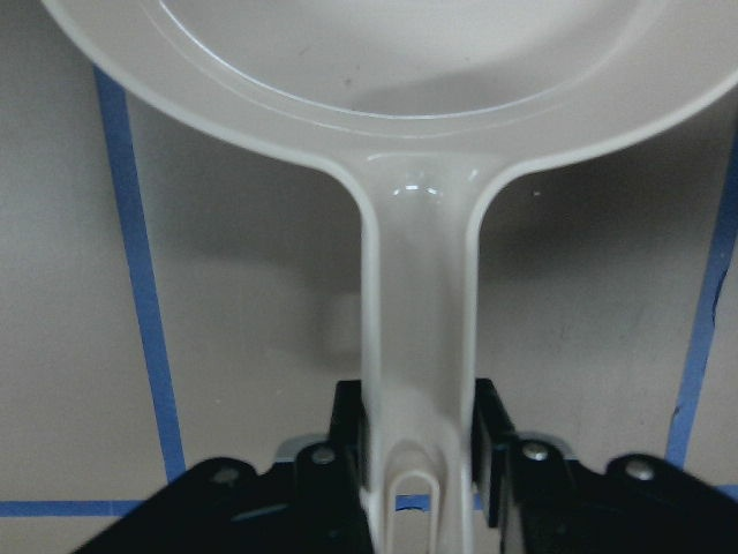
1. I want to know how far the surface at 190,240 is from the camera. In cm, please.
approx. 21.6 cm
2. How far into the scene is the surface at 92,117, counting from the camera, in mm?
approx. 200 mm
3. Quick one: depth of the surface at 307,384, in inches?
approx. 9.5 in
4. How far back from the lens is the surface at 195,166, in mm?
approx. 206 mm
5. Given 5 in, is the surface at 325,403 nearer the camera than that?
no
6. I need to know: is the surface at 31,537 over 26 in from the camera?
no
